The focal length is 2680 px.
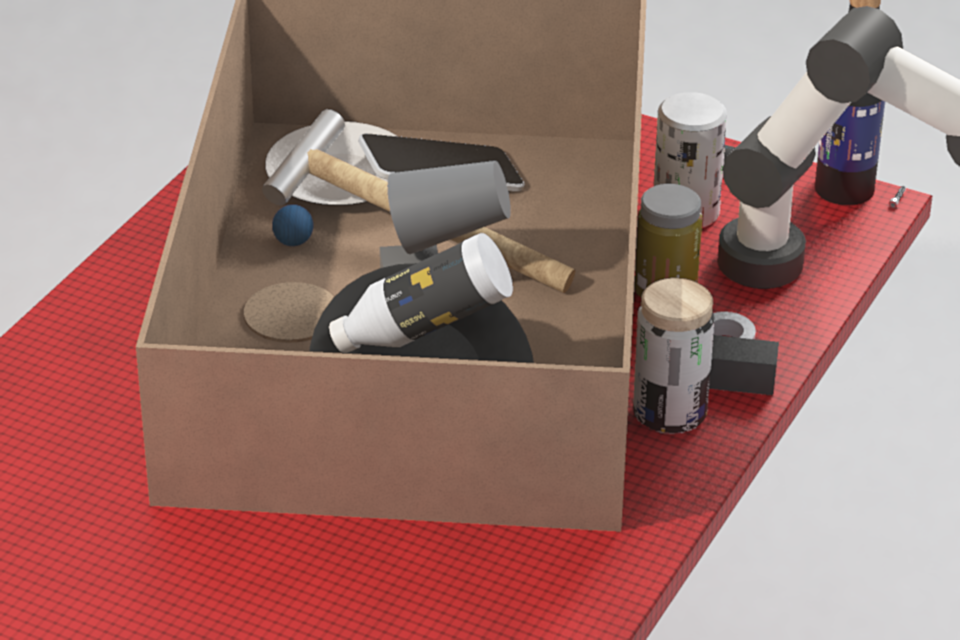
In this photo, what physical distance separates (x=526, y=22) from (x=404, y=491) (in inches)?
23.91

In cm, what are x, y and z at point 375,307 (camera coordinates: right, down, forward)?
(-8.9, -1.1, 229.2)

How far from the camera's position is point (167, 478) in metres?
2.257

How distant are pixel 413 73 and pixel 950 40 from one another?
1.817 meters

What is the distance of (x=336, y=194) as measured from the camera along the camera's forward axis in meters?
2.638

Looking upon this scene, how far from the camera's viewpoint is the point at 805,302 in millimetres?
2515

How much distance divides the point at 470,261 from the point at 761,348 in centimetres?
30.4

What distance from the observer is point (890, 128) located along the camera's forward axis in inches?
161.30

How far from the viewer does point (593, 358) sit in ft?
8.002

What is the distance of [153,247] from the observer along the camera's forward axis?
2.576 metres

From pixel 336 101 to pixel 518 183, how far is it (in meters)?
0.219

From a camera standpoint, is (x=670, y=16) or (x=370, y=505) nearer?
(x=370, y=505)

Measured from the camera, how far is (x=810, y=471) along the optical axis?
3.450 m

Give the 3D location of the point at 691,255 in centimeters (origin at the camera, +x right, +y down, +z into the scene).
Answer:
(19.5, -6.0, 247.5)

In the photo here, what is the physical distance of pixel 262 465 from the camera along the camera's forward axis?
2240 millimetres

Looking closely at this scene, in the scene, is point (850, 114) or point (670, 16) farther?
point (670, 16)

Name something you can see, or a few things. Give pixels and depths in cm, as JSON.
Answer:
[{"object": "phone", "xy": [430, 155], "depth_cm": 263.8}, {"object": "block", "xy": [743, 365], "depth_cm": 238.8}]

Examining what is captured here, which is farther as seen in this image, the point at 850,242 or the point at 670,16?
the point at 670,16
